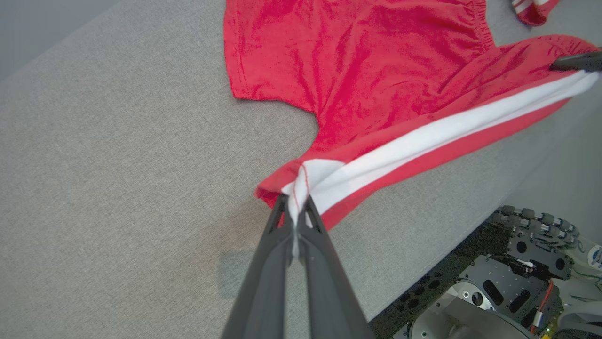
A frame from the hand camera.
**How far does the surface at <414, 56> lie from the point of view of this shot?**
approx. 26.4 cm

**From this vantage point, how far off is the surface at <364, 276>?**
approx. 24.5 cm

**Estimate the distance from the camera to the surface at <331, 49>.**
approx. 25.5 cm

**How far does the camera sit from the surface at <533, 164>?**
approx. 28.5 cm

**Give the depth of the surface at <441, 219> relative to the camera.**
approx. 26.1 cm

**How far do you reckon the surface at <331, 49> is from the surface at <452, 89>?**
approx. 14.6 cm

